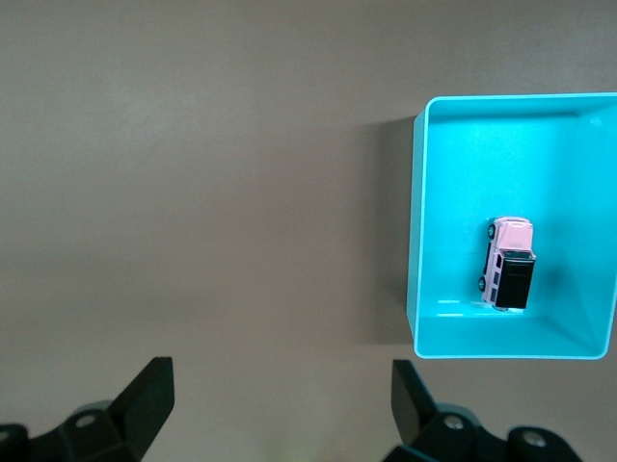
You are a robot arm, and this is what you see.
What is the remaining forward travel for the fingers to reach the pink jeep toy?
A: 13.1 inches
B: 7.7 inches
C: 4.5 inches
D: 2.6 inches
A
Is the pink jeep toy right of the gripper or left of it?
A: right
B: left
A
